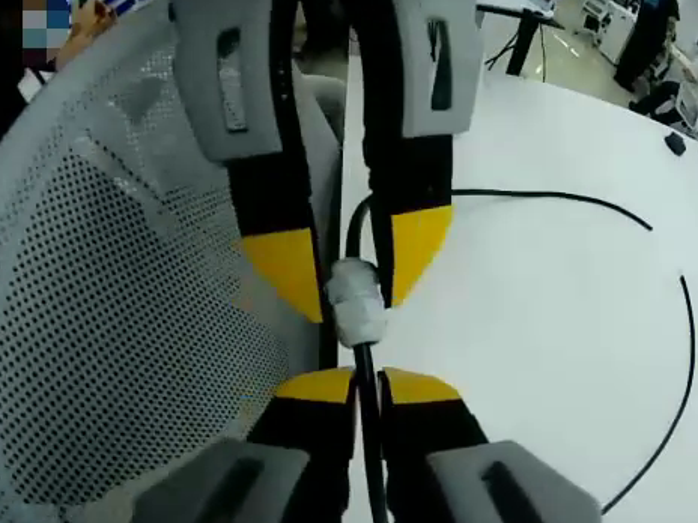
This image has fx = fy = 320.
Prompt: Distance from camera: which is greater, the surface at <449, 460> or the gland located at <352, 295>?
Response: The gland located at <352, 295> sits farther back.

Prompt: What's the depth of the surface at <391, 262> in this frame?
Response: Close to 98 millimetres.

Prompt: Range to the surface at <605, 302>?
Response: Roughly 259 millimetres.

